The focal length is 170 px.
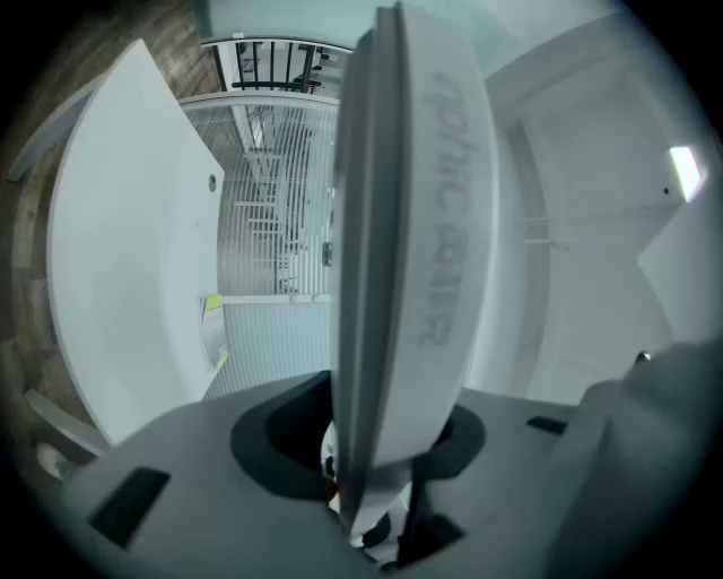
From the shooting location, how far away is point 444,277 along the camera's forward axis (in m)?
0.04

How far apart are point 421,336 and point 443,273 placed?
0.059ft

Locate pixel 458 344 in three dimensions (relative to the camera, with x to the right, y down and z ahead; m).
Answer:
(0.029, 0.017, 0.046)

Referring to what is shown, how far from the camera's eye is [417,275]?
4.0 centimetres

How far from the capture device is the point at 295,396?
7.1cm

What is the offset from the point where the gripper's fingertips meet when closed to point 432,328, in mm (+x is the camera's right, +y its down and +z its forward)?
(11, -42, -66)

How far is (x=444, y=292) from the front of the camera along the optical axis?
42 millimetres

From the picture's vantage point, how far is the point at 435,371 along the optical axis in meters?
0.05

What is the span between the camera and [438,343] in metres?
0.04

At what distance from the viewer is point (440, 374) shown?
0.05 m

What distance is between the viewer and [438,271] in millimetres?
40

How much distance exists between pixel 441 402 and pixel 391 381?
0.91 inches

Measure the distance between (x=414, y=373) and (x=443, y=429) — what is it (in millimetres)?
39

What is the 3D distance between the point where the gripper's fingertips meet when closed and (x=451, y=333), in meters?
0.08

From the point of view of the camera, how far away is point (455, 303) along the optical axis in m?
0.04

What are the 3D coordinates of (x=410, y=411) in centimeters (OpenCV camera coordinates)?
(1.7, 4.3, 5.2)

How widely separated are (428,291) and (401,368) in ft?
0.08

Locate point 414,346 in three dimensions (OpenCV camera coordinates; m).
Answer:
(0.015, 0.016, 0.045)
